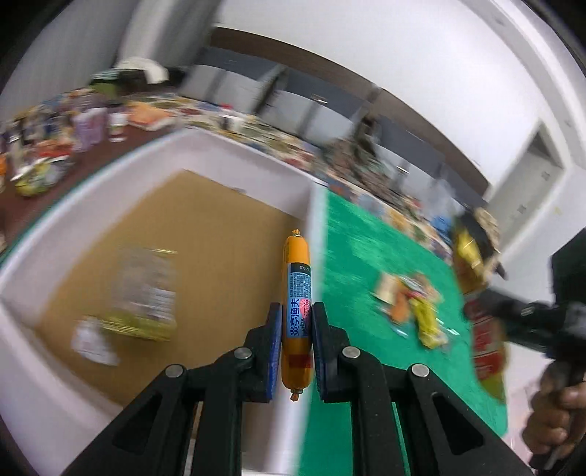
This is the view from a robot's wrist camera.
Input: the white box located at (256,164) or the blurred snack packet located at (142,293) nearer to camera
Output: blurred snack packet
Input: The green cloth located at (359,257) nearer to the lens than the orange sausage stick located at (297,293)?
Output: No
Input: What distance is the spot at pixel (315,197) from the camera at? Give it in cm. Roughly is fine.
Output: 40
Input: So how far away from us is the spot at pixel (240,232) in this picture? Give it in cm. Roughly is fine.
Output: 40
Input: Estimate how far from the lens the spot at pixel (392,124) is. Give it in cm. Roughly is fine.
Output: 119
